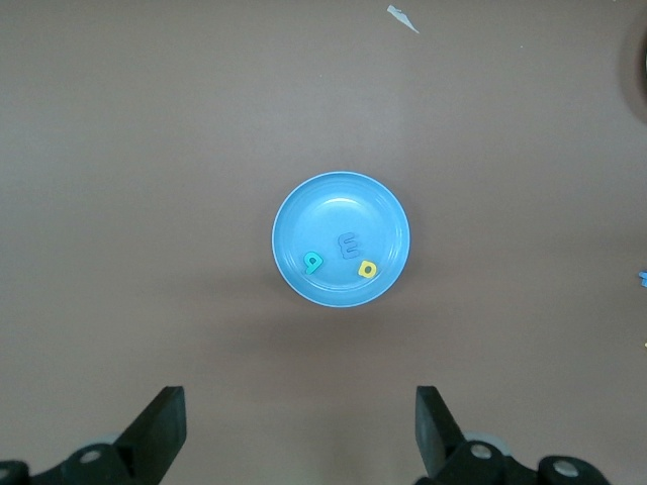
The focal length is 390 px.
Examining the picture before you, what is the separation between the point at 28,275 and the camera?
0.584m

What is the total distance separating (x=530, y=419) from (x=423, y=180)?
429 millimetres

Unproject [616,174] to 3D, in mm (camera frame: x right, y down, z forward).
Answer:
(430, -108, 576)

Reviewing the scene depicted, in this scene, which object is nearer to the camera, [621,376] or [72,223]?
[72,223]

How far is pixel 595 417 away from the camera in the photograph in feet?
2.082

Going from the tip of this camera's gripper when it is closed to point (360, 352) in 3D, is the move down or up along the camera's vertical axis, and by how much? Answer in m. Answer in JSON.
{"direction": "down", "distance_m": 0.102}

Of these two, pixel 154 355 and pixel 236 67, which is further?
pixel 154 355

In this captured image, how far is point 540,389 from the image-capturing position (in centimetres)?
62.5

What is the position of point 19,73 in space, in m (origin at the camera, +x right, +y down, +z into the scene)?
(-0.427, -0.242, 0.542)

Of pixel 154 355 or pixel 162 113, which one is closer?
pixel 162 113

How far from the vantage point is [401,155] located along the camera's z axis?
1.862 ft

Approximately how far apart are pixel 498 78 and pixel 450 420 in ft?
1.846

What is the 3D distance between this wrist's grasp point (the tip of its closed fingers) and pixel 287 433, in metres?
0.526

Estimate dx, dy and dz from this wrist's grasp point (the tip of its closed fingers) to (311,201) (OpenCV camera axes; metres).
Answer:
(-0.011, -0.128, 0.405)

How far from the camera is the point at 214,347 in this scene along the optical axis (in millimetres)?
605

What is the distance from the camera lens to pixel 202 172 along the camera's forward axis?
566mm

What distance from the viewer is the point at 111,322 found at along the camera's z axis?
59.7 centimetres

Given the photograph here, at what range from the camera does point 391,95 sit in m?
0.554

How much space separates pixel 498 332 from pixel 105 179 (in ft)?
2.088

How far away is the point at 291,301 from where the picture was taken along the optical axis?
1.957 ft

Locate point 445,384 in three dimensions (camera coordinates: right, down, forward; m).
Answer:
(0.189, 0.219, 0.621)

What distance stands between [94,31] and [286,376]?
0.568 metres

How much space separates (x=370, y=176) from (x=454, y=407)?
1.288 feet

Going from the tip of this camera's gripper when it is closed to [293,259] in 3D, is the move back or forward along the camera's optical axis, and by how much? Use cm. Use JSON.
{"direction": "forward", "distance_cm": 41.1}

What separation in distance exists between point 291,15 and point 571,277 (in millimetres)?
565
